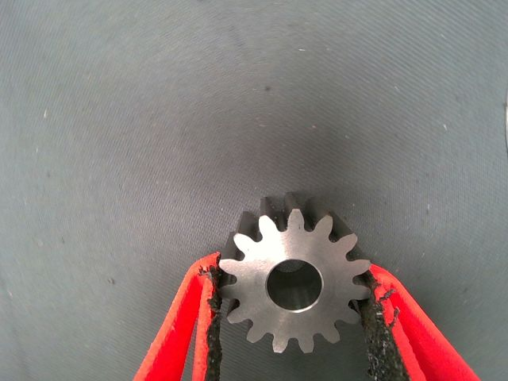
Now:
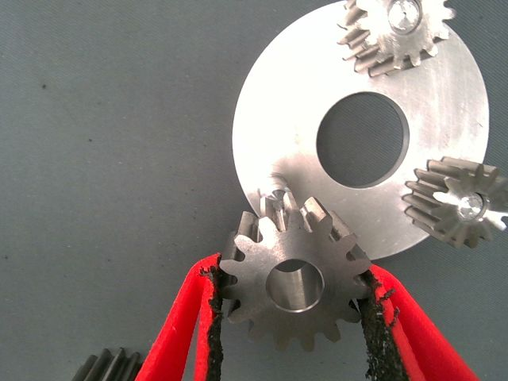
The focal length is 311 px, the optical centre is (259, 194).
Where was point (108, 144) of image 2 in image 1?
[308, 108]
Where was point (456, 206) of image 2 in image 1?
out of view
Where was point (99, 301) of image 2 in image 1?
[261, 361]
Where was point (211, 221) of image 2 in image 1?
[458, 235]
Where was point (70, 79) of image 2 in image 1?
out of view
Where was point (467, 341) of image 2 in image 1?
out of view
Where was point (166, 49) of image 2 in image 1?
out of view
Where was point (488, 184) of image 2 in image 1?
out of view
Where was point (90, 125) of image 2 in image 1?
[283, 74]
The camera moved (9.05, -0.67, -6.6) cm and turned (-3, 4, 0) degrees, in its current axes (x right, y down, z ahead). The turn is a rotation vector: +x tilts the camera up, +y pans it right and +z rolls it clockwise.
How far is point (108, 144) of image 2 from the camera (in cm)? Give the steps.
In image 1: (308, 108)
Lens distortion: small
With the camera's turn undone = (308, 108) rotated by (3, -4, 0) degrees = (287, 91)
Disparity in x = 287 - 108 = 179 px
Pixels from centre = 287 - 259 = 28 px
Depth = (focal length * move right - pixels from centre * move ahead) / disparity = (311 * 9.05 - 28 * (-6.6)) / 179 = (2814.55 - (-184.8)) / 179 = 2999.35 / 179 = 16.8 cm
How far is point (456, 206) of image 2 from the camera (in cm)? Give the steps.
In image 1: out of view, so can't triangulate
Depth by eye ~ 14.8 cm
